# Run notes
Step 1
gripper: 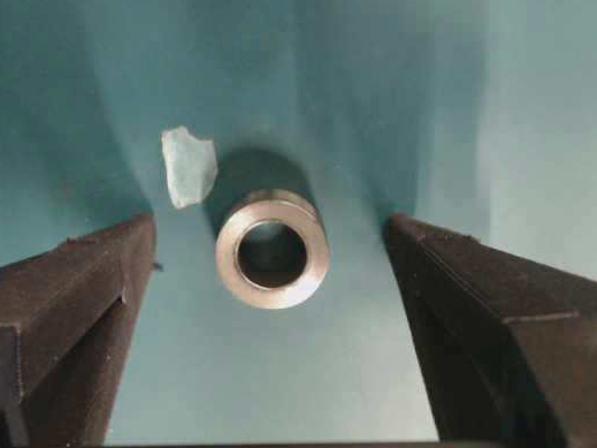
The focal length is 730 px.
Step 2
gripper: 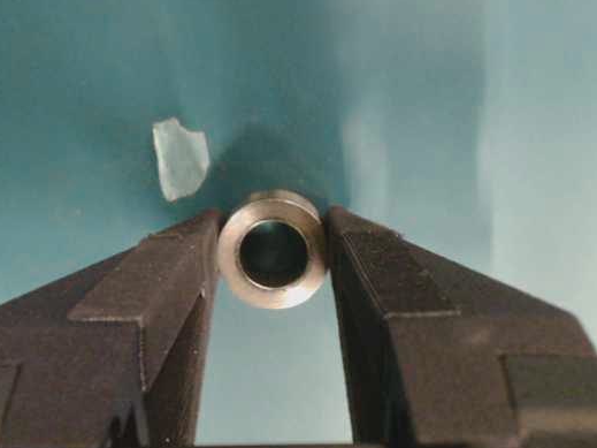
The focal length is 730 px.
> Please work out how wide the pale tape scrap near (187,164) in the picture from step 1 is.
1.2 cm
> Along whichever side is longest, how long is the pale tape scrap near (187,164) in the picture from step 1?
1.8 cm
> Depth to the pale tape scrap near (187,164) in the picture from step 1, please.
16.8 cm
